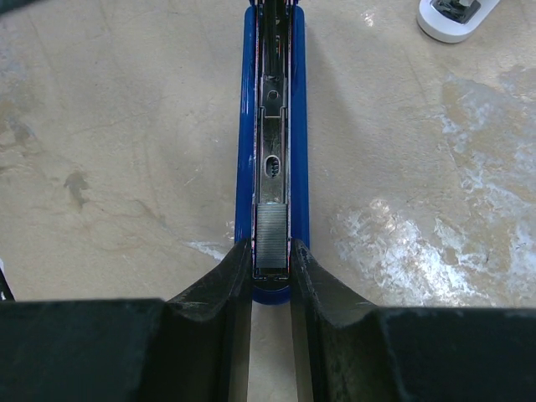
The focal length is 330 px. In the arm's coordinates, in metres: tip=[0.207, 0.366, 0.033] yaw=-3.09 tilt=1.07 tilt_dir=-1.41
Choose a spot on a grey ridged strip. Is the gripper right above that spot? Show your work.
Grey ridged strip: pixel (270, 243)
Going straight down, the gripper lands at: (271, 245)
Gap right in the image ≈ 0.003 m
Gap up in the image ≈ 0.000 m
Image right, in the arm's axes = (cos(yaw), sin(yaw)) = (cos(-3.09), sin(-3.09)) = (-0.999, -0.052)
Image up, in the arm's axes = (-sin(yaw), cos(yaw)) = (0.052, -0.999)
Move = gap right × image right + gap up × image up = 0.003 × (-0.999, -0.052) + 0.000 × (0.052, -0.999) = (-0.003, 0.000) m
Goal = tip + move = (0.207, 0.366) + (-0.003, 0.000) = (0.204, 0.366) m
Length of the move = √((-0.003)² + 0.000²) = 0.003 m
Lined up (within 0.02 m)? 0.003 < 0.02, so yes
